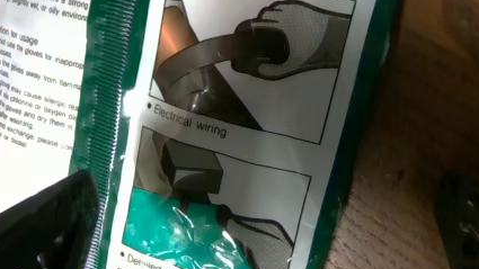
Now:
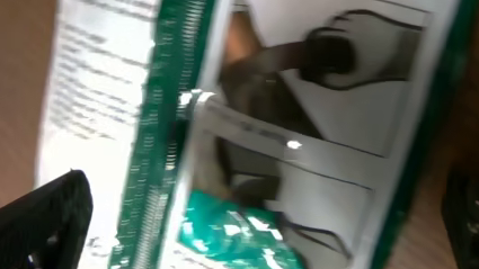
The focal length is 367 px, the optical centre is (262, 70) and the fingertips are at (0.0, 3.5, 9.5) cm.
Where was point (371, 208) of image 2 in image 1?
[309, 195]
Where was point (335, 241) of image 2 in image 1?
[277, 230]
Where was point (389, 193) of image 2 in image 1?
[327, 179]
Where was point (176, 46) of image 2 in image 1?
[110, 44]
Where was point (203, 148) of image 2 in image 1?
[143, 145]
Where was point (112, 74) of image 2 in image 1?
[46, 76]
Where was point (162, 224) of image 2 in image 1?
[107, 227]
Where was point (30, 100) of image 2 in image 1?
out of view
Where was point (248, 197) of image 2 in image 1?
[190, 192]
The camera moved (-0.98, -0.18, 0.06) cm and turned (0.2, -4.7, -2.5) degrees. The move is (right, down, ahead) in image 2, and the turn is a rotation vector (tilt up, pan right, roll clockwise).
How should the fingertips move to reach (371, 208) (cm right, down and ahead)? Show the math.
In image 1: (309, 195)
Lens distortion: small
Without the rotation = (309, 195) rotated by (-0.2, 4.7, 2.5) degrees = (334, 201)
Parallax in x = 334 − 371 = -37 px
Pixels from centre = 334 − 262 = 72 px
Depth = (focal length × move right − pixels from centre × move ahead) ÷ parallax = (367 × (-0.98) − 72 × 0.06) ÷ (-37) = (-359.66 − 4.32) ÷ (-37) = -363.98 ÷ (-37) = 9.8 cm
Right of the camera = (x − centre x) × depth ÷ focal length = (371 − 262) × 9.8 ÷ 367 = 2.9 cm
Down from the camera = (y − centre y) × depth ÷ focal length = (208 − 70) × 9.8 ÷ 367 = 3.7 cm
Offset = (right, down, depth) − fingertips = (2.9, 3.7, 9.8) − (0.0, 3.5, 9.5) = (2.9, 0.2, 0.3) cm
Would closing now pinch that exact spot? maybe
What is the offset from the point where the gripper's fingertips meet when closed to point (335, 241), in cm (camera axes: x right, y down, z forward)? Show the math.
In image 1: (277, 230)
Lens distortion: small
Without the rotation = (277, 230) rotated by (-0.2, 4.7, 2.5) degrees = (300, 234)
Parallax in x = 300 − 335 = -35 px
Pixels from centre = 300 − 262 = 38 px
Depth = (focal length × move right − pixels from centre × move ahead) ÷ parallax = (367 × (-0.98) − 38 × 0.06) ÷ (-35) = (-359.66 − 2.28) ÷ (-35) = -361.94 ÷ (-35) = 10.3 cm
Right of the camera = (x − centre x) × depth ÷ focal length = (335 − 262) × 10.3 ÷ 367 = 2.0 cm
Down from the camera = (y − centre y) × depth ÷ focal length = (241 − 70) × 10.3 ÷ 367 = 4.8 cm
Offset = (right, down, depth) − fingertips = (2.0, 4.8, 10.3) − (0.0, 3.5, 9.5) = (2.0, 1.3, 0.8) cm
Would closing now pinch that exact spot? maybe
